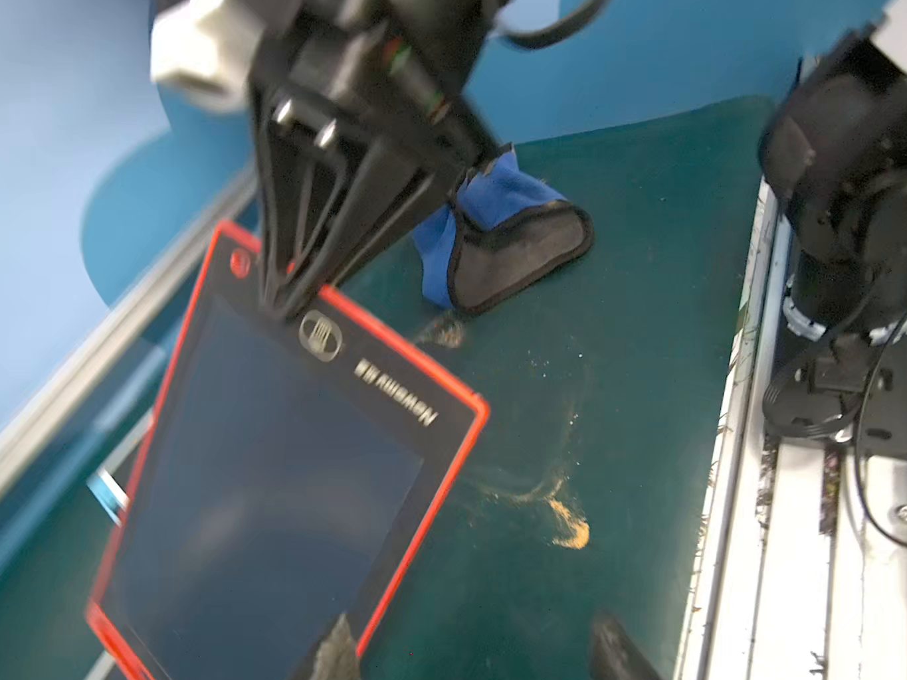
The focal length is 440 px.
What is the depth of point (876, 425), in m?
0.243
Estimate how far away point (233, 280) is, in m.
0.184
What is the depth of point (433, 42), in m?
0.130
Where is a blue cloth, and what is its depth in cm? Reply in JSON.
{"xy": [501, 236], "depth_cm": 43.6}
